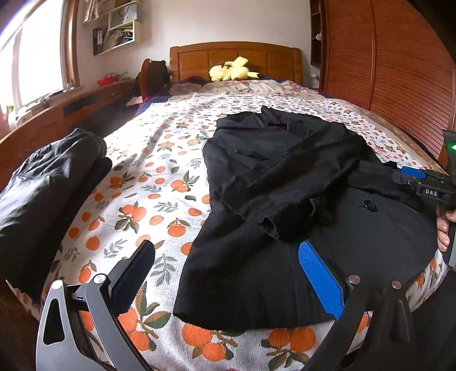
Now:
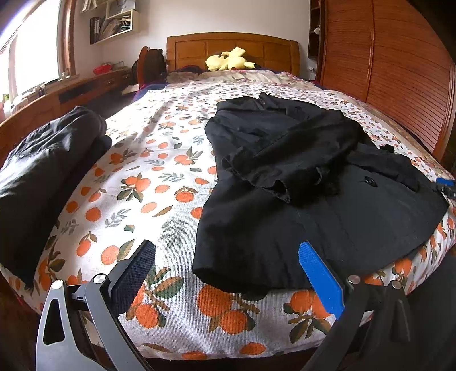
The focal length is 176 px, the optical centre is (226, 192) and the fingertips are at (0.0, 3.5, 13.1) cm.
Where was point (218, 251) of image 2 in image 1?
[199, 297]
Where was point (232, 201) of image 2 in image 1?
[221, 238]
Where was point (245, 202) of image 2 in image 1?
[234, 240]
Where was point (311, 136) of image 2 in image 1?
[311, 156]
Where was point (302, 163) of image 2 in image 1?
[297, 193]
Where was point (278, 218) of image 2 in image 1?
[266, 255]
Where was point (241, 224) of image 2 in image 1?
[226, 266]
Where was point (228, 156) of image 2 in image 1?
[220, 188]
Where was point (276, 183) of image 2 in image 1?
[265, 221]
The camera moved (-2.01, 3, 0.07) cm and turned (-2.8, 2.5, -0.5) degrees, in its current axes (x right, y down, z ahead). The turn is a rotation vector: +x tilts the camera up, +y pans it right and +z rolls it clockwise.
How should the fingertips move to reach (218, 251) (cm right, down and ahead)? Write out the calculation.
In image 1: (199, 297)
Lens distortion: too large to triangulate
Estimated depth ≈ 10.9 cm
Right of the camera ≈ -0.6 cm
Down from the camera ≈ 3.8 cm
Offset = (right, down, depth) - fingertips = (-0.6, 3.8, 10.9) - (0.0, 3.5, 13.1) = (-0.6, 0.3, -2.2) cm
Between the fingers? yes
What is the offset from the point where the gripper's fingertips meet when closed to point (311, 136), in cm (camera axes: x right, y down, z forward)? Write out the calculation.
In image 1: (311, 156)
Lens distortion: too large to triangulate
Estimated depth ≈ 28.9 cm
Right of the camera ≈ 15.7 cm
Down from the camera ≈ -10.4 cm
Offset = (right, down, depth) - fingertips = (15.7, -10.4, 28.9) - (0.0, 3.5, 13.1) = (15.7, -13.9, 15.8) cm
Between the fingers? no
